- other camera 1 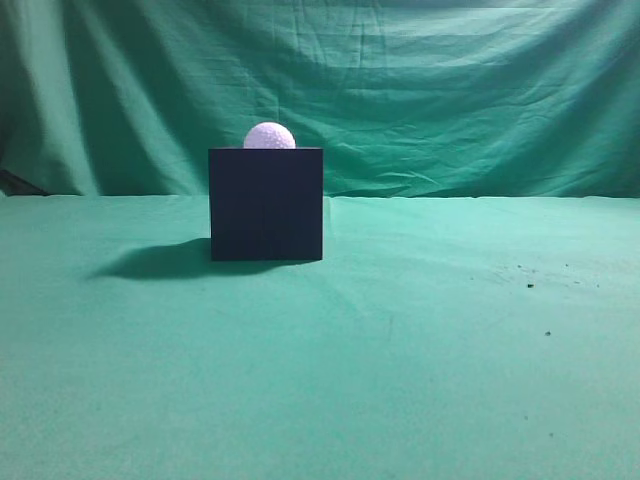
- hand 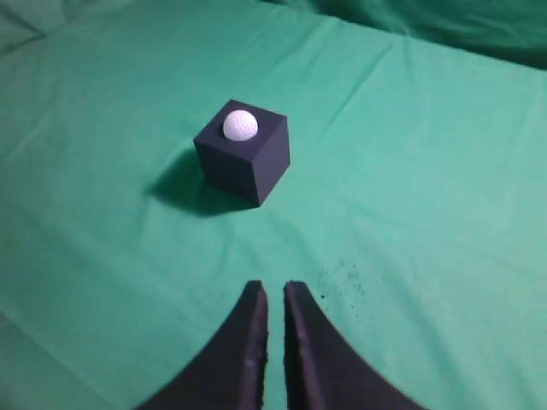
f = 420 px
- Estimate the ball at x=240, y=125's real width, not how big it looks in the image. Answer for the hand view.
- Around 3.8 centimeters.
